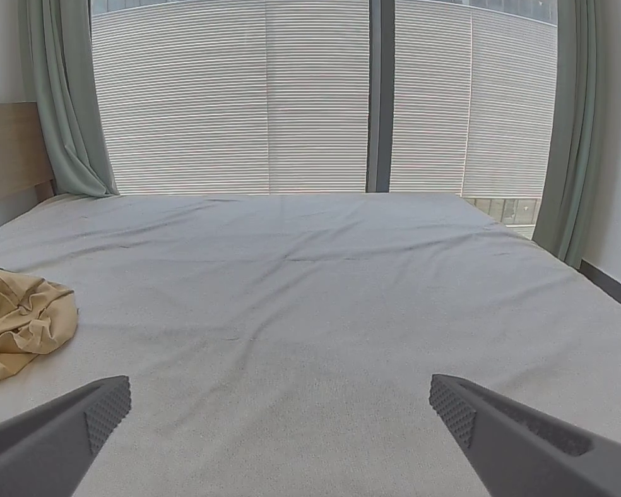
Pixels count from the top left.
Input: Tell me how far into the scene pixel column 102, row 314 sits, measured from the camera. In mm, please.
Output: The camera is 559 millimetres from pixel column 102, row 314.
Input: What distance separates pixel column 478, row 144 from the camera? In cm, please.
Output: Looks like 147.1 centimetres.
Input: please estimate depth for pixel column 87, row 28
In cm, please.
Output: 104.9 centimetres from the camera.
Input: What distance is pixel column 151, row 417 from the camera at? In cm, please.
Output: About 37.6 centimetres from the camera.
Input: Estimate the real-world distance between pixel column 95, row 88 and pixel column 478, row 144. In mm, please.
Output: Straight line: 1832 millimetres.
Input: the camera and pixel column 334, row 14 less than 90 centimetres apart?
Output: No
